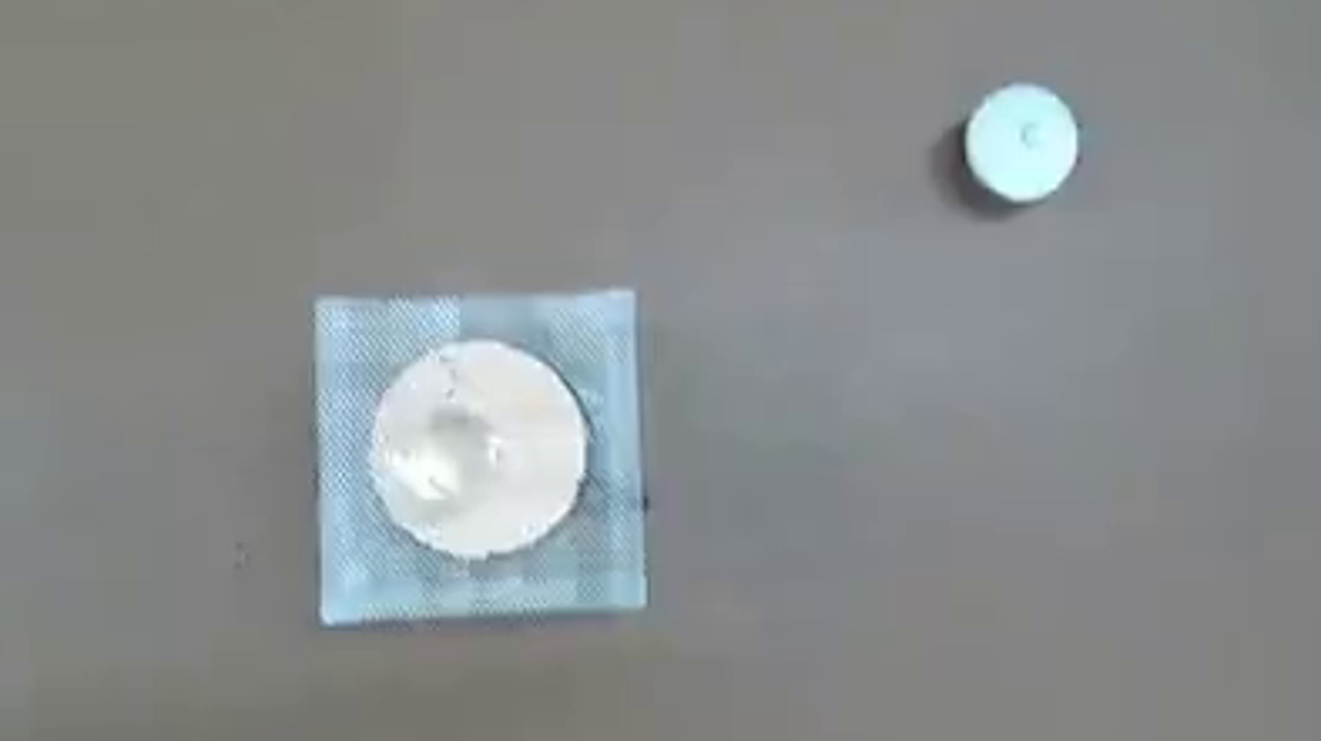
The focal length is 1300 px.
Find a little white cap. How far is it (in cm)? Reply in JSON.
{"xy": [1017, 145], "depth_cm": 59.9}
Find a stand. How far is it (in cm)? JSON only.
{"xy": [477, 454], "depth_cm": 49.9}
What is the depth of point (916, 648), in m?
0.639
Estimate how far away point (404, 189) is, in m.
0.628
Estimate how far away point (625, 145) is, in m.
0.629
